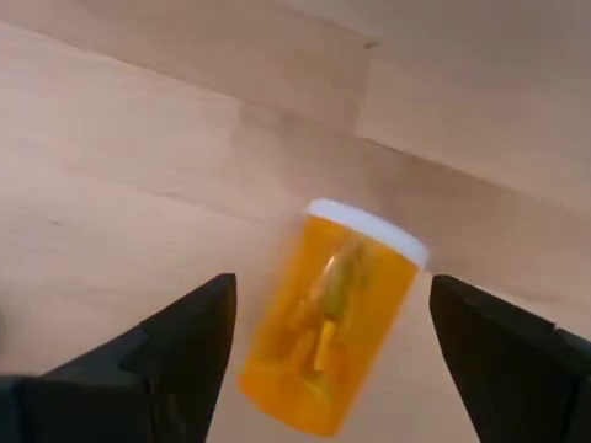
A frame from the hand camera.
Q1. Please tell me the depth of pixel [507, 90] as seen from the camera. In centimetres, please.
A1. 18.4

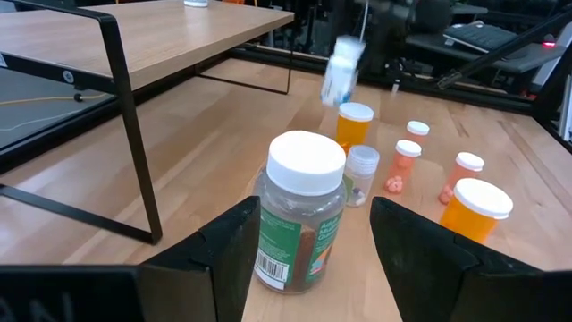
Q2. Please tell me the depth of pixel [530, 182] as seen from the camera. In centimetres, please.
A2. 38.7

